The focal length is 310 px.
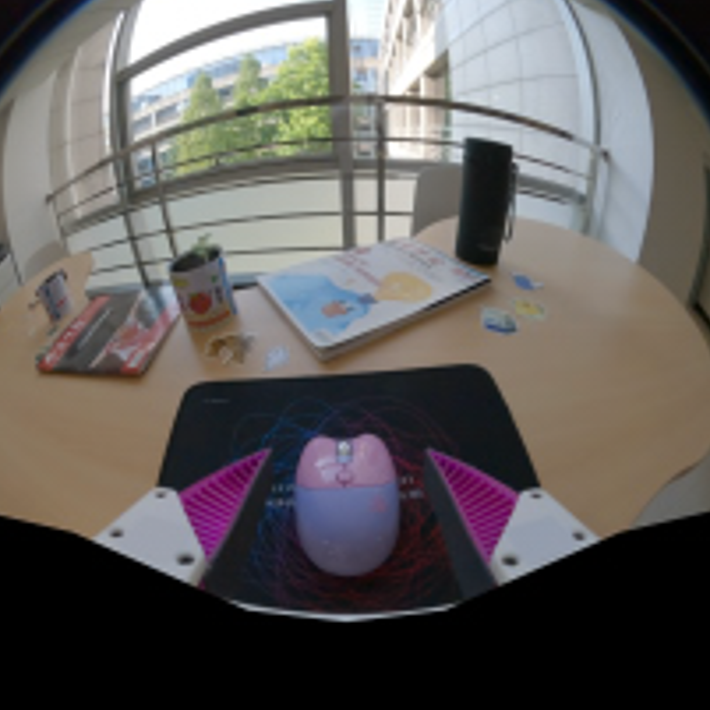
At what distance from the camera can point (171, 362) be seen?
307mm

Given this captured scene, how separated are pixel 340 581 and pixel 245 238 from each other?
182.3 centimetres

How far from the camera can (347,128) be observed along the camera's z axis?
1246 mm

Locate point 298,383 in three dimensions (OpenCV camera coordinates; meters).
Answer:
(-0.052, 0.026, 0.282)

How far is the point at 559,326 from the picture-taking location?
34.5cm

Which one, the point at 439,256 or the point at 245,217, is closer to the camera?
the point at 439,256

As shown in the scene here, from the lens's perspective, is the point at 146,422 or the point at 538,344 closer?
the point at 146,422

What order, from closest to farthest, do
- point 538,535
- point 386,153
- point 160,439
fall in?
point 538,535 → point 160,439 → point 386,153

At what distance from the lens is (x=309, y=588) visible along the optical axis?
0.148 meters

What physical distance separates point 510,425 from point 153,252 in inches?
89.57

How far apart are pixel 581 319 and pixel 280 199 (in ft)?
5.155

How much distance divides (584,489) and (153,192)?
7.394 ft

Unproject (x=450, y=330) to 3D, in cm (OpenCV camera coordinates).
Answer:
(10.9, -2.8, 34.2)

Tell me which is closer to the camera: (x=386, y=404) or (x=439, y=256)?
(x=386, y=404)

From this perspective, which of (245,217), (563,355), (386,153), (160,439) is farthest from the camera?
(245,217)

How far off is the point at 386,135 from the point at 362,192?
0.343 metres

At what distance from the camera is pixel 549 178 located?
1345mm

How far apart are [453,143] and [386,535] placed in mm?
1667

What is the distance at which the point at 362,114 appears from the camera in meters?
1.191

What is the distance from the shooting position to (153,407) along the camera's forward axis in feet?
0.844

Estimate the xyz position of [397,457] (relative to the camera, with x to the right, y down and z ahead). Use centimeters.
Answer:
(3.2, 7.7, 22.2)

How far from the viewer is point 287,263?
1754mm

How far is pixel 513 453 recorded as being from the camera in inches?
8.51
